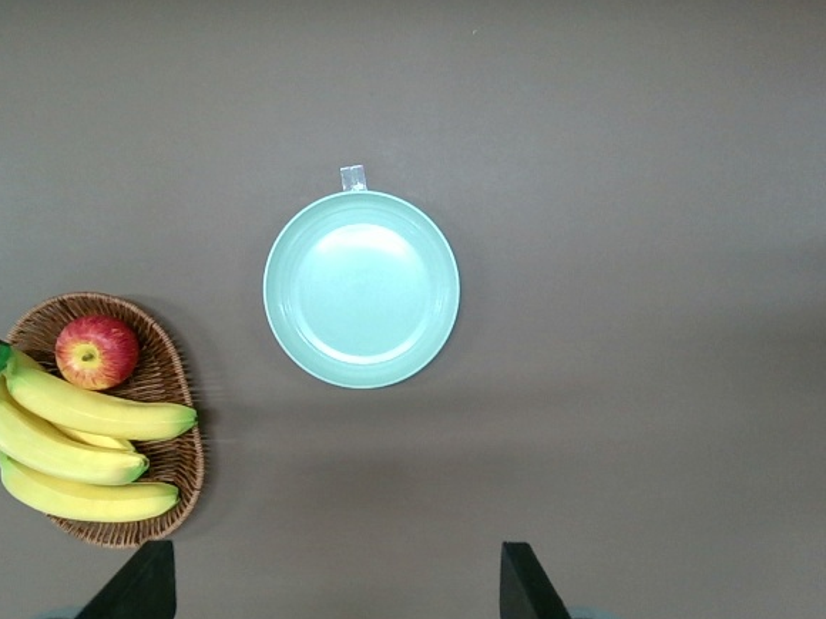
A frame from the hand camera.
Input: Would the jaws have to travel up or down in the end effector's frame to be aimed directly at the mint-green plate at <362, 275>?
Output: up
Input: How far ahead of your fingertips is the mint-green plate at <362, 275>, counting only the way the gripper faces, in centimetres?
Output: 41.3
